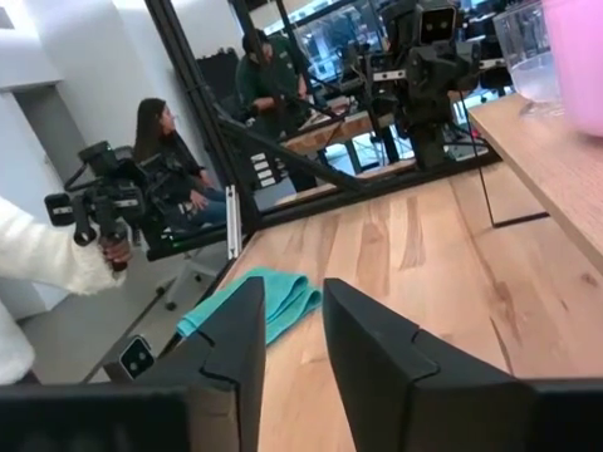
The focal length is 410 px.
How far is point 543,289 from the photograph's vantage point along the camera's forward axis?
0.382 m

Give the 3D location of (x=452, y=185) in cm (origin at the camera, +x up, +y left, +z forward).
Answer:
(6.6, -24.1, 68.0)

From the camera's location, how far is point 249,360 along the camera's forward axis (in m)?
0.065

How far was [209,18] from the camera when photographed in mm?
4429

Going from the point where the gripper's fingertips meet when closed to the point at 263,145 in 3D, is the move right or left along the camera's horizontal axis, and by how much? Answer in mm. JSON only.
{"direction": "left", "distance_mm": 74}

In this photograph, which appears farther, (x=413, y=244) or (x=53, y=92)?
(x=53, y=92)

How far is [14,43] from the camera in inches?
146.00

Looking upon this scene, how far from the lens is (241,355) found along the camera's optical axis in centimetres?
6.5

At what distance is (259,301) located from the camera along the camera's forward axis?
88mm

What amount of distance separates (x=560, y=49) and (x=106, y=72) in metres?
4.499

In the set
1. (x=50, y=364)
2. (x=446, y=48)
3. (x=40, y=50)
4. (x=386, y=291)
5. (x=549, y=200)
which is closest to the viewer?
(x=549, y=200)

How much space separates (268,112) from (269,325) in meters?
1.816

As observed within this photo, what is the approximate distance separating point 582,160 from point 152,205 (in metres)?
0.809

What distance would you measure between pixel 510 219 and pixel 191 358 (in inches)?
20.73

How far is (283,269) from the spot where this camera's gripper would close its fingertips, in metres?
0.513

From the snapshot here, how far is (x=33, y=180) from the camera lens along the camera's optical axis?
3.577 metres

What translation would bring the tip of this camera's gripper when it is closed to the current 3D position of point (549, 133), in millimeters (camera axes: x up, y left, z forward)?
(82, -171, 188)

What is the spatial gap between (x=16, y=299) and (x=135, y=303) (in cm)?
137.4

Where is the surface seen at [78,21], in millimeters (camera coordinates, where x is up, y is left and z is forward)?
(2010, 2190, 3809)

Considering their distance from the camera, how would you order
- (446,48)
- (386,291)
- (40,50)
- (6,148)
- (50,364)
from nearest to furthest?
(386,291) < (446,48) < (50,364) < (6,148) < (40,50)

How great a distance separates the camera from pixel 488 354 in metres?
0.335

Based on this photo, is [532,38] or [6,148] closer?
[532,38]

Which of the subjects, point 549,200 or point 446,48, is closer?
point 549,200

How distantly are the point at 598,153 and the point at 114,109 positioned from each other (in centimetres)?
449.9

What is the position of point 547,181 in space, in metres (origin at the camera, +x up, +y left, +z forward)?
(0.024, -0.132, 0.233)

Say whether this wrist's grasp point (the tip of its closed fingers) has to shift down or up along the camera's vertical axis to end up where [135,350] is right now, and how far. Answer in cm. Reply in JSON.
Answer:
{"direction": "down", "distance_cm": 12.4}

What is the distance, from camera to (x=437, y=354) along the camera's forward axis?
0.228 feet
